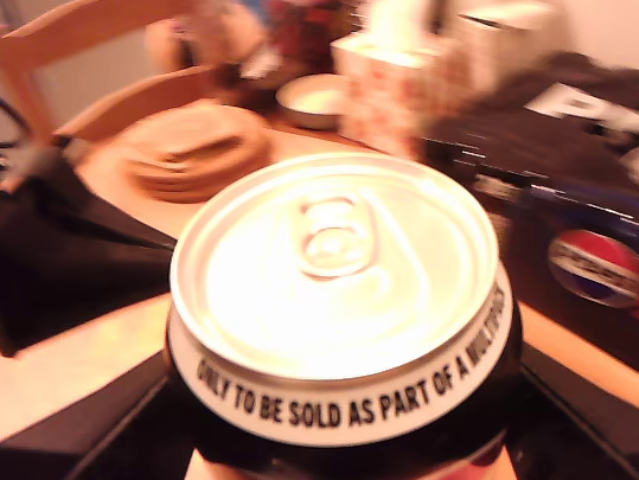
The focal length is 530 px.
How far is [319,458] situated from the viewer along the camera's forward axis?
7.4 cm

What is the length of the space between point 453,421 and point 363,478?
0.015m

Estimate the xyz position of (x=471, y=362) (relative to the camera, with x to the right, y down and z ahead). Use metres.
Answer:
(0.021, 0.017, 0.075)

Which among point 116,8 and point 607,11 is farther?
point 116,8

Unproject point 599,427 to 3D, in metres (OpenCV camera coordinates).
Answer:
(0.043, 0.029, 0.083)

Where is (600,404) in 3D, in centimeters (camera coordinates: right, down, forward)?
(4.7, 2.8, 8.9)

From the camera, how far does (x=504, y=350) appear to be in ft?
0.270

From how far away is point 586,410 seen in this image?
8.8 centimetres

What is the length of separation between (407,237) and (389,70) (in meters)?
0.541

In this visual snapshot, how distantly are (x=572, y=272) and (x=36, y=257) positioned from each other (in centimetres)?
35.8

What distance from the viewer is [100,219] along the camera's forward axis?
0.233m

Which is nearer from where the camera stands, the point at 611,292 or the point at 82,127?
the point at 611,292

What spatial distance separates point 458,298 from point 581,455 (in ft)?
0.119

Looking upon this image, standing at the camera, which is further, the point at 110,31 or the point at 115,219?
the point at 110,31

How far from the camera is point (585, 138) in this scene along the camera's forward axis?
43.7cm

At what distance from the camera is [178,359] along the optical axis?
87mm

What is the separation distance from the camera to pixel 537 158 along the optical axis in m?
0.422

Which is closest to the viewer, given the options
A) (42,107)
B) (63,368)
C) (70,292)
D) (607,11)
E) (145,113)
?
(70,292)

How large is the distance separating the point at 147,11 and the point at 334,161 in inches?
30.59

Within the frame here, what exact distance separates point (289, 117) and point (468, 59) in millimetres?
253

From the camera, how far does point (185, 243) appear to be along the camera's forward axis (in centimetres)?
9.1

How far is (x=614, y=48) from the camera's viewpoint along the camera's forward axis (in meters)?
0.568

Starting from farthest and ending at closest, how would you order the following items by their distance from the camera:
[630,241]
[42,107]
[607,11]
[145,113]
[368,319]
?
[145,113], [42,107], [607,11], [630,241], [368,319]
